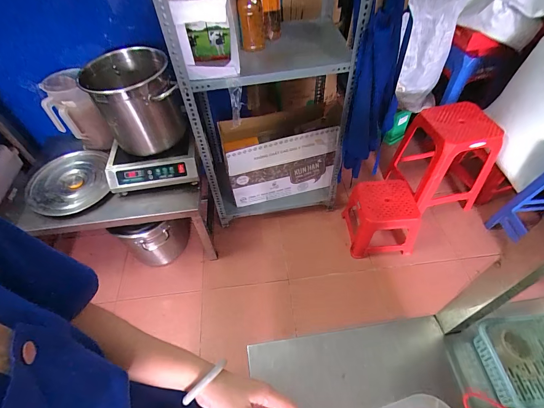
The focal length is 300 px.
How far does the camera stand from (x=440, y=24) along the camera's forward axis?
1315 mm

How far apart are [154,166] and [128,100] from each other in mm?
259

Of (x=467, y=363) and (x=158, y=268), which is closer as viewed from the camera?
(x=467, y=363)

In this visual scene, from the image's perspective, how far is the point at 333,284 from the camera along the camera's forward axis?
4.468 feet

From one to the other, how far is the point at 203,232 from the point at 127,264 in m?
0.470

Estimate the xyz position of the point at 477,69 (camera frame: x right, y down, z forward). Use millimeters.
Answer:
(1016, -664, 1500)

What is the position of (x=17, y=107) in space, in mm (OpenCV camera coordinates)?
(-1147, -434, 1326)

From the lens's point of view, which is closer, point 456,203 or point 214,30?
point 214,30

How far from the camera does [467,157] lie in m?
1.766

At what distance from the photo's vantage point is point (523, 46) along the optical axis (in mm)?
1406

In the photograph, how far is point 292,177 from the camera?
1431mm

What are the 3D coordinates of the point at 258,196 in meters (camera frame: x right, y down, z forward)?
(-0.067, -0.039, 1.475)

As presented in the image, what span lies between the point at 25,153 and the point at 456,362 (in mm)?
1785

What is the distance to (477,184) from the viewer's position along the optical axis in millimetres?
1438

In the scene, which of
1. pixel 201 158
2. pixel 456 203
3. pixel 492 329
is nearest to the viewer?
pixel 492 329

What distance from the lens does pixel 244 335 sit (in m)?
1.346

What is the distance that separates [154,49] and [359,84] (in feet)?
2.473

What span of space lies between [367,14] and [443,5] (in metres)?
0.681

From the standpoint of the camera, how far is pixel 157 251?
55.45 inches

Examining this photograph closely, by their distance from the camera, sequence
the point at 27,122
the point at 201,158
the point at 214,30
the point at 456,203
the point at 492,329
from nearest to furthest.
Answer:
the point at 492,329
the point at 214,30
the point at 201,158
the point at 27,122
the point at 456,203

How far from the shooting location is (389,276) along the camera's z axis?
1332mm

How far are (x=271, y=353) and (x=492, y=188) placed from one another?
152.1cm

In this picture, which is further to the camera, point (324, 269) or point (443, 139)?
point (324, 269)
